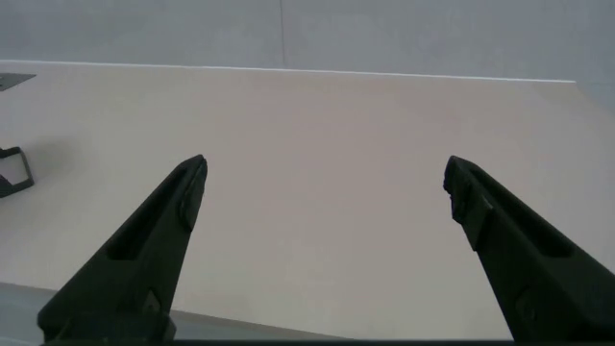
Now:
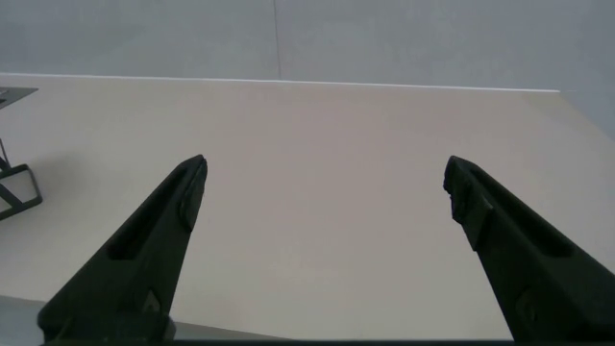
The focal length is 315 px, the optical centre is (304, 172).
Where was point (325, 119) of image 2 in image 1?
[328, 107]
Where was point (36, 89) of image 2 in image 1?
[33, 76]
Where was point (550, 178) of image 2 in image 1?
[563, 168]
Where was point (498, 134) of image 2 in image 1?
[508, 124]
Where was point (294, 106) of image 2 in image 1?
[297, 94]
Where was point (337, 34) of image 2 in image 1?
[342, 20]
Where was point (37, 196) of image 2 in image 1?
[29, 179]
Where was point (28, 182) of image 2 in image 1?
[20, 164]
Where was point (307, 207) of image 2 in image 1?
[309, 194]
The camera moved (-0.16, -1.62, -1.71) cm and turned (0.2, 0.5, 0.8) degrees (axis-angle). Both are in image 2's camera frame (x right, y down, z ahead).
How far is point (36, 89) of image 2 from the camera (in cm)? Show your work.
Same point in image 1: (33, 76)
Lens distortion: small
With the camera's turn undone = (33, 76) rotated by (-0.2, -0.5, -0.8) degrees = (27, 80)
Parallax in x = 27 - 36 = -9 px, too small to triangulate
Depth ≈ 70.1 cm
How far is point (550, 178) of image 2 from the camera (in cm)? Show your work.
Same point in image 1: (563, 168)
Lens distortion: small
With the camera's turn undone = (563, 168) rotated by (-0.2, -0.5, -0.8) degrees = (558, 166)
Parallax in y = 166 - 178 = -12 px
Pixels from centre = 166 - 172 = -6 px
Depth = (focal length * move down - pixels from centre * move ahead) / parallax = (315 * (-1.62) - (-6) * (-1.71)) / (-12) = (-510.3 - 10.26) / (-12) = -520.56 / (-12) = 43.4 cm
